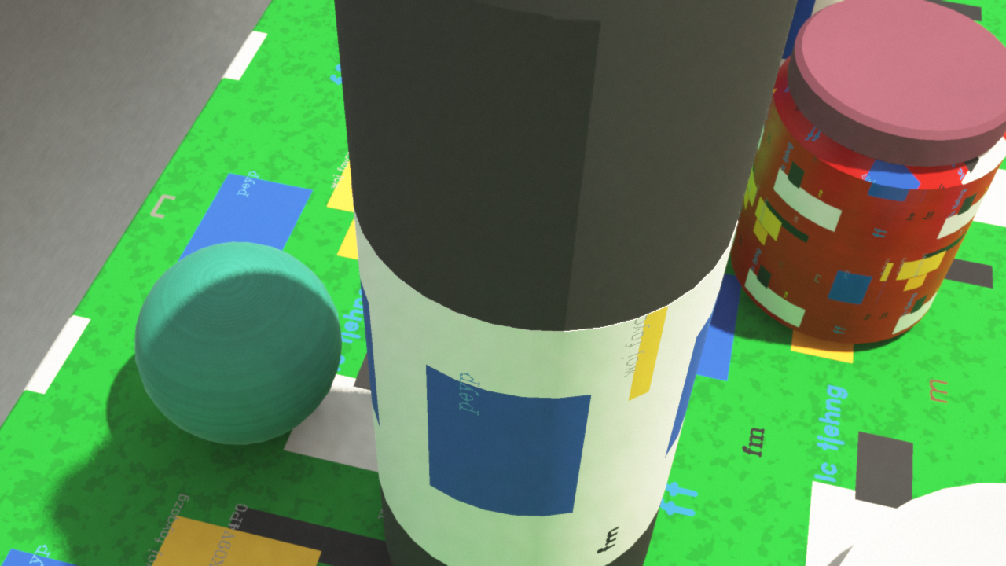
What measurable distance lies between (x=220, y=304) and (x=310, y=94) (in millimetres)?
187

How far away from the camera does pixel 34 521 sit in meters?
0.37

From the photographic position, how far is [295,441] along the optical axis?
39.6 cm

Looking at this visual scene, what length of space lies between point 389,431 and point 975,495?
0.19 m

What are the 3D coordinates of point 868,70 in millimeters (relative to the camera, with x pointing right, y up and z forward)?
(117, 68, 370)

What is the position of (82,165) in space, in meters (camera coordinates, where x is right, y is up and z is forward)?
(-0.504, 0.141, 1.383)

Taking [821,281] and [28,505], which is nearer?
[28,505]

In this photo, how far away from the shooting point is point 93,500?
14.92 inches

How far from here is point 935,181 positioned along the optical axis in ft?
1.19

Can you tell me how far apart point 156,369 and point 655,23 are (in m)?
0.23

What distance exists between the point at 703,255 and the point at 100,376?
0.846 ft

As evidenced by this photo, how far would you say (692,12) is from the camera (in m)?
0.18

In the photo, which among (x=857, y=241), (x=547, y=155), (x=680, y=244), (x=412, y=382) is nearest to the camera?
(x=547, y=155)

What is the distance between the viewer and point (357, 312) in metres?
0.43

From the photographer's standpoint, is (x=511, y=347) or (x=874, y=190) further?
(x=874, y=190)

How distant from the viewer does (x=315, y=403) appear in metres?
0.38

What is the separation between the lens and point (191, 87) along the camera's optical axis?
148.1 cm
